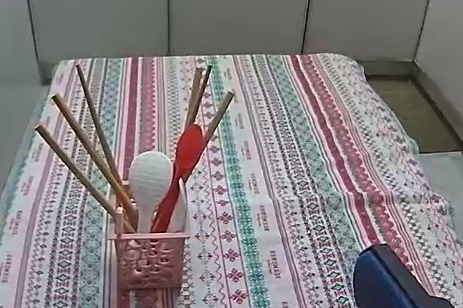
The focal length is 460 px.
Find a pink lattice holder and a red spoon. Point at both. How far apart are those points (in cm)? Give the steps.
Pink lattice holder: at (146, 259), depth: about 45.8 cm
Red spoon: at (187, 150), depth: about 44.6 cm
Offset in the image plane: about 12.0 cm
Depth offset = 45.8 - 44.6 = 1.2 cm
Distance = sqrt(offset in the image plane^2 + depth offset^2) = sqrt(12.0^2 + 1.2^2) = 12.1 cm
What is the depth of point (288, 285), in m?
0.49
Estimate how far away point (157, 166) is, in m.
0.46
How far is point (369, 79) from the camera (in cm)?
143.4
